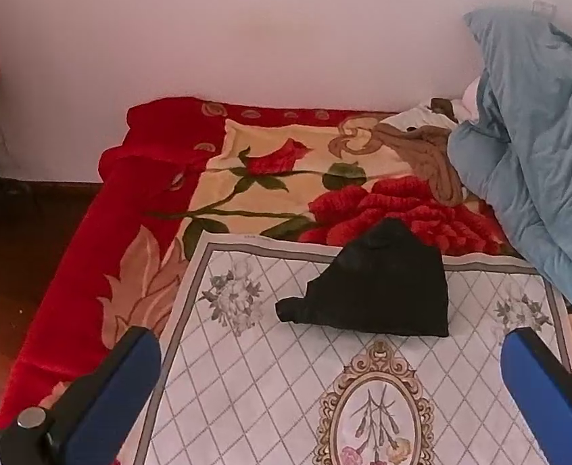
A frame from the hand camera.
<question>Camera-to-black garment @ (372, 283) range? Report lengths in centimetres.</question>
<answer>83.2</answer>
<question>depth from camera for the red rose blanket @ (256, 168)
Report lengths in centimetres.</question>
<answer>114.7</answer>
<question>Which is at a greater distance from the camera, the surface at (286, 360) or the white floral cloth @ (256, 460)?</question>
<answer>surface at (286, 360)</answer>
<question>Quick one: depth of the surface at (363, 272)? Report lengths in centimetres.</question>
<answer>84.7</answer>
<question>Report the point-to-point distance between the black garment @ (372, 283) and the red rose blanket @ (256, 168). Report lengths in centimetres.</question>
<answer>49.9</answer>
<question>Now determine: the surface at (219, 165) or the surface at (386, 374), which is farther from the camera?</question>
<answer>surface at (219, 165)</answer>
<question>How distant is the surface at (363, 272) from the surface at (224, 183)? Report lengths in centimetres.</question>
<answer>47.2</answer>
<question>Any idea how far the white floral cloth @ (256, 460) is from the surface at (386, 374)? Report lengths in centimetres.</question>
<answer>29.9</answer>
